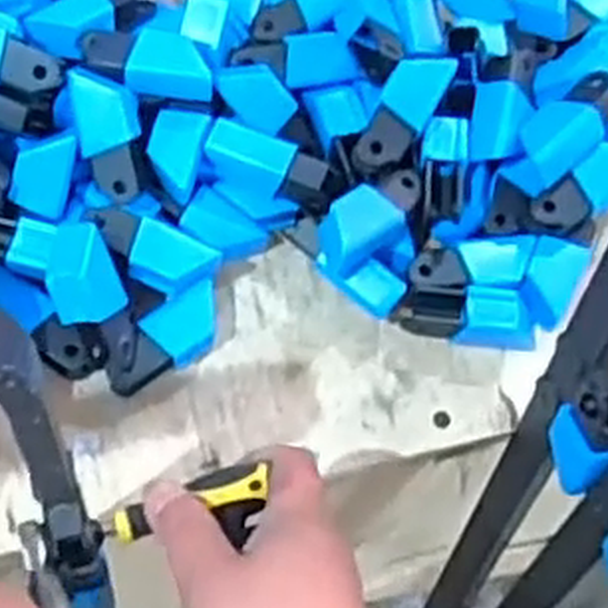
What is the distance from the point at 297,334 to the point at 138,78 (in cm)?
19.0

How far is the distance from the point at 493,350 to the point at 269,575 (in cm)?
32.0

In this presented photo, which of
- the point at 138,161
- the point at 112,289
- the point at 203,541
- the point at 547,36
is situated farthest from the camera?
the point at 547,36

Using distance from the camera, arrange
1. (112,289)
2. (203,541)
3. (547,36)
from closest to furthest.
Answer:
(203,541) < (112,289) < (547,36)

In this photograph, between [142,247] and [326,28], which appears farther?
[326,28]

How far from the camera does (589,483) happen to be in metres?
0.616

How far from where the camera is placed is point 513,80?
29.61 inches

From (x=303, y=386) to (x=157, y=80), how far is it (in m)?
0.211

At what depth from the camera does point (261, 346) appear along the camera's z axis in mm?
711

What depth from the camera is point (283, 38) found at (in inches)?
29.28

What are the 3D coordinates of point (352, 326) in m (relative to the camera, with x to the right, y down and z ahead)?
(0.030, 0.014, 0.719)

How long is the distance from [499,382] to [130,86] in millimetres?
297

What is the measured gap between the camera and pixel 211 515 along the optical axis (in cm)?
50.6

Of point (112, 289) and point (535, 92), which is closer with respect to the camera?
point (112, 289)

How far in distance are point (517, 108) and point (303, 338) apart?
0.205 meters

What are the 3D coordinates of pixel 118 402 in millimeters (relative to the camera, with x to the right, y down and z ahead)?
(-113, 60, 680)

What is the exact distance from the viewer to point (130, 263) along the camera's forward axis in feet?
2.197

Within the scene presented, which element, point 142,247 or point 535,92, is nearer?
point 142,247

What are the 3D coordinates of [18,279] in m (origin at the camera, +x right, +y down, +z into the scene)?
(-0.172, -0.015, 0.665)

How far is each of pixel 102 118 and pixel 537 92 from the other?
0.292 meters

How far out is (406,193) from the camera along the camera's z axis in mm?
709

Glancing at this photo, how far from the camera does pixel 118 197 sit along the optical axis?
685mm

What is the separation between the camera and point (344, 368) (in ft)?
2.333
